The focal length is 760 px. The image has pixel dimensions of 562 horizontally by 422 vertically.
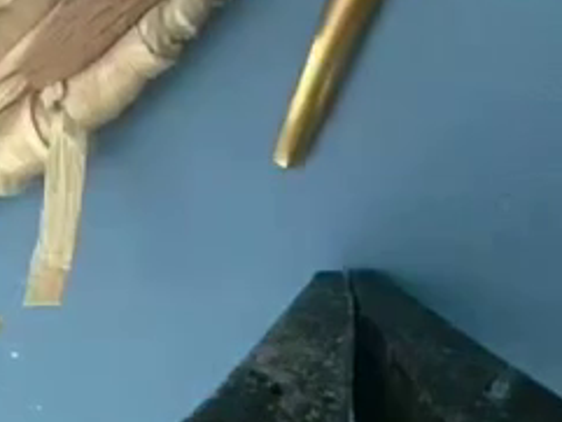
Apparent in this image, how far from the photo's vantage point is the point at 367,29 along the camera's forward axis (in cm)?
8.8

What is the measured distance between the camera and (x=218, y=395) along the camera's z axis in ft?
0.223

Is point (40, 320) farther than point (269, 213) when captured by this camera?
Yes

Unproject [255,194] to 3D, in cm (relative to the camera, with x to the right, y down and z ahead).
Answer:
(-0.3, -0.2, 9.9)

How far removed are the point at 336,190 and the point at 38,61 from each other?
40mm

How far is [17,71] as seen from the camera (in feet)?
0.303

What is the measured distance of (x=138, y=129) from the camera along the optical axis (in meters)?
0.106

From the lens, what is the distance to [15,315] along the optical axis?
12.6 centimetres

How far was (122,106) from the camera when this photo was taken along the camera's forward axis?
0.298ft

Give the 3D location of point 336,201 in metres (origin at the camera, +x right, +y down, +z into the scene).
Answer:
(0.007, -0.001, 0.094)

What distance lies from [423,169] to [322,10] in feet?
0.073

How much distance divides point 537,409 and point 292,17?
0.172 feet

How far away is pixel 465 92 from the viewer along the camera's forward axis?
0.085m

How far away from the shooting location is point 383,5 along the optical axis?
8.6 cm

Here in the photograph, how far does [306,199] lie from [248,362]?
2.7 cm

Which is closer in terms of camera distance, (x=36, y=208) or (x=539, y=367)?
(x=539, y=367)

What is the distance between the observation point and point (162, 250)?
10.8 cm

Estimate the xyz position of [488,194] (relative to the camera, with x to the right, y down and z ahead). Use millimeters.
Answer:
(24, -2, 85)

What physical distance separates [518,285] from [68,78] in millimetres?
58

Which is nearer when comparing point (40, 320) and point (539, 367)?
point (539, 367)

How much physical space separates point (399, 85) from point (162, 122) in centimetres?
3.4
